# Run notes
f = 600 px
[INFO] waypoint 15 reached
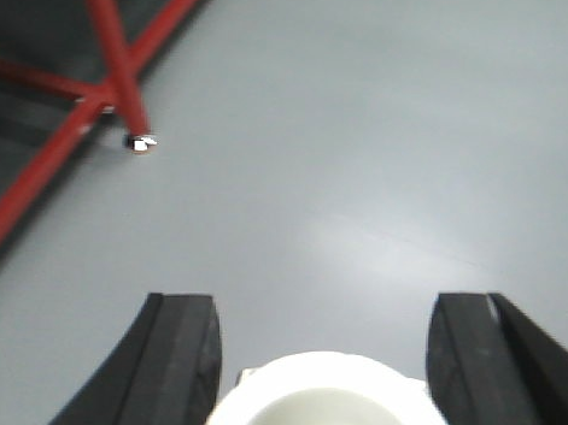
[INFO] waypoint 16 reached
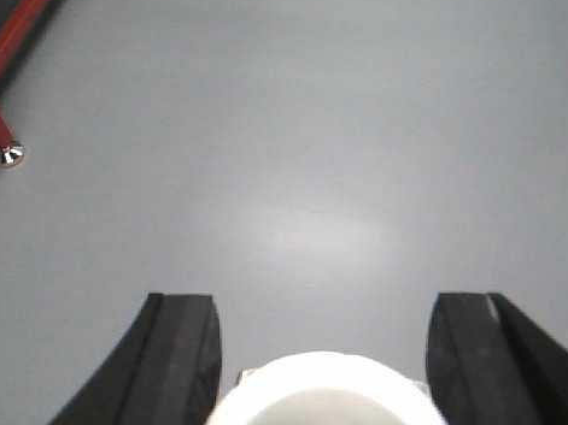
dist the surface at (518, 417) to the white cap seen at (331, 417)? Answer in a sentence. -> A straight line from the surface at (518, 417) to the white cap seen at (331, 417) would be 0.03 metres long.
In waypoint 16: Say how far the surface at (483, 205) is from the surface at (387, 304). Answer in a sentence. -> The surface at (483, 205) and the surface at (387, 304) are 0.36 metres apart.
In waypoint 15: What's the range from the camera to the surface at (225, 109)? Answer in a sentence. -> Relative to the camera, the surface at (225, 109) sits at a depth of 1.65 metres.
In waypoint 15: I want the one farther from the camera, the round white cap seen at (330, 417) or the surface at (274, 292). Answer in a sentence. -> Of the round white cap seen at (330, 417) and the surface at (274, 292), the camera is farther from the surface at (274, 292).
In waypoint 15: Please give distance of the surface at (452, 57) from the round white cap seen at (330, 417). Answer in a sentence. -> Measured point to point, the surface at (452, 57) and the round white cap seen at (330, 417) are 1.80 metres apart.
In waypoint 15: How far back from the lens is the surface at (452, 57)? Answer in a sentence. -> Along the camera's viewing axis, the surface at (452, 57) is 1.76 metres out.
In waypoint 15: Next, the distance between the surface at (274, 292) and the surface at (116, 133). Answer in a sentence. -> In the real scene, the surface at (274, 292) and the surface at (116, 133) are separated by 0.65 metres, point to point.
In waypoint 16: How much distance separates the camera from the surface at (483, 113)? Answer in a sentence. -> The range from the camera to the surface at (483, 113) is 1.58 metres.
